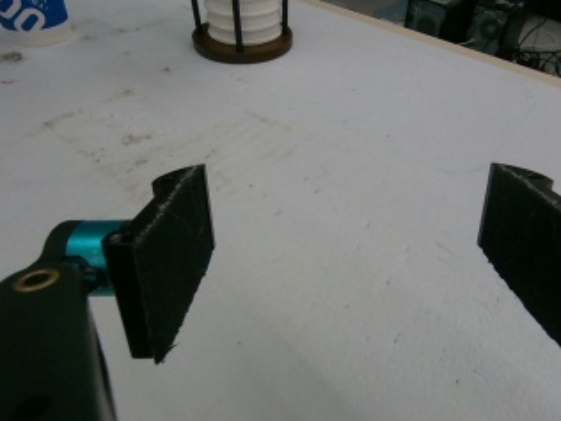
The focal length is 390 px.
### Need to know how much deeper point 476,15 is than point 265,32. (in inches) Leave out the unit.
42.7

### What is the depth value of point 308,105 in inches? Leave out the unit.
13.2

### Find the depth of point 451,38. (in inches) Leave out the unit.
59.4

